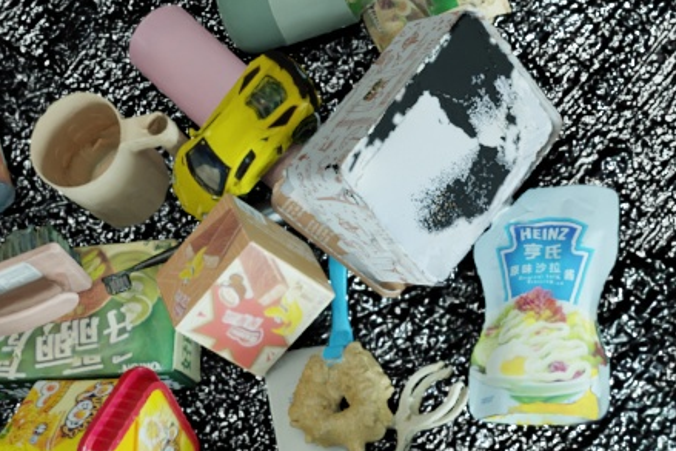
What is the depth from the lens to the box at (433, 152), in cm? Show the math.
Edge pixels: (508, 46), (319, 249)
Actual size across the view ≈ 21.5 cm
Size in pixels = sqrt((508 - 319)^2 + (249 - 46)^2) = 277 px
Focal length ≈ 1410 px
Distance = focal length * actual size / size in pixels = 1410 * 21.5 / 277 = 109.4 cm
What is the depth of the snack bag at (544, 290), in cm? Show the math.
Edge pixels: (548, 187), (539, 426)
Actual size across the view ≈ 18.4 cm
Size in pixels = sqrt((548 - 539)^2 + (426 - 187)^2) = 239 px
Distance = focal length * actual size / size in pixels = 1410 * 18.4 / 239 = 108.6 cm
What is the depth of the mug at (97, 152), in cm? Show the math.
Edge pixels: (30, 139), (170, 179)
Actual size across the view ≈ 12.3 cm
Size in pixels = sqrt((170 - 30)^2 + (179 - 139)^2) = 146 px
Distance = focal length * actual size / size in pixels = 1410 * 12.3 / 146 = 118.8 cm
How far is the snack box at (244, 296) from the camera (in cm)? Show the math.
Edge pixels: (185, 239), (297, 338)
Actual size across the view ≈ 11.8 cm
Size in pixels = sqrt((297 - 185)^2 + (338 - 239)^2) = 149 px
Distance = focal length * actual size / size in pixels = 1410 * 11.8 / 149 = 111.7 cm
